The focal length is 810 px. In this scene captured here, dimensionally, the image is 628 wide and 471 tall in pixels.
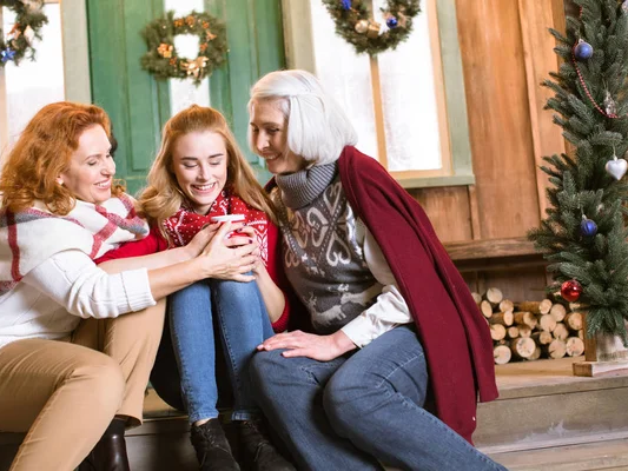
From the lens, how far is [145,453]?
7.93 ft

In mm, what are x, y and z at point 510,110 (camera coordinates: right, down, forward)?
(1107, -706, 4526)

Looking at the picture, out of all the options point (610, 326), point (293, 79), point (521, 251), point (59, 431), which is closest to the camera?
point (59, 431)

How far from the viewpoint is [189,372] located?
2114 millimetres

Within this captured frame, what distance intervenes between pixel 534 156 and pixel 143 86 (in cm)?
220

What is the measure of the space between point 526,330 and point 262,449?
85.2 inches

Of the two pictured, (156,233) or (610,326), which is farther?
(610,326)

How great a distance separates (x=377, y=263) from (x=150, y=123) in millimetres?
2578

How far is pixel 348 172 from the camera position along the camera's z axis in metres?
2.16

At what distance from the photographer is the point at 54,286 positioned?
2.06 metres

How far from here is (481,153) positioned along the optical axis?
178 inches

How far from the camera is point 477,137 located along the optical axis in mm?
4524

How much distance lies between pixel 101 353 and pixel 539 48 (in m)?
3.37

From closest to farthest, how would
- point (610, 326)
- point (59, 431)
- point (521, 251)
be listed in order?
point (59, 431) < point (610, 326) < point (521, 251)

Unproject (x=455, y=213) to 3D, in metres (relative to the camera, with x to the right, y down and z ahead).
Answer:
(0.79, -0.12, 4.51)

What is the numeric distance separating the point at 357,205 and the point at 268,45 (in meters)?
2.59

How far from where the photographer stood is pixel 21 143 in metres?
2.21

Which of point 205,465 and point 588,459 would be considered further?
point 588,459

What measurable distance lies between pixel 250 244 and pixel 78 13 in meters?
2.62

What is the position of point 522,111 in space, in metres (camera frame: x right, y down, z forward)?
(1.17, -0.70, 4.53)

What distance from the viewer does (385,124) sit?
178 inches

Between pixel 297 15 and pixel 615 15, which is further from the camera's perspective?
pixel 297 15

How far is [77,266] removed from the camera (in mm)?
2065
